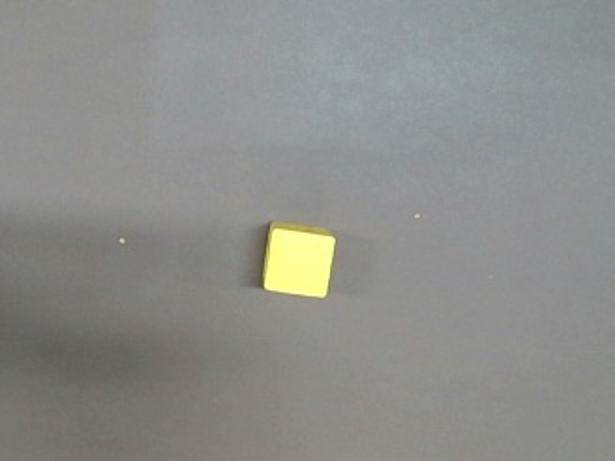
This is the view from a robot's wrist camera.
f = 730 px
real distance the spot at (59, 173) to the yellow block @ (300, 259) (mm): 215
